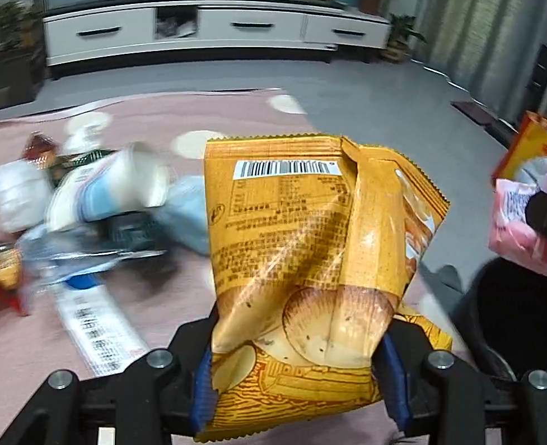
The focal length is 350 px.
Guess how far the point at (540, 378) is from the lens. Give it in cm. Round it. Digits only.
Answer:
6
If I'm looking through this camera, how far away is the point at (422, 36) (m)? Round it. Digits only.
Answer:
2.17
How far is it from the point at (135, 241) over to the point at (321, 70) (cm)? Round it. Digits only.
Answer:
192
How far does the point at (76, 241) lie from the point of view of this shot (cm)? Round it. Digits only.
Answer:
23
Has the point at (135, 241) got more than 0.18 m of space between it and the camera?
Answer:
Yep
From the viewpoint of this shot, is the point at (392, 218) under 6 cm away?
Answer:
Nope
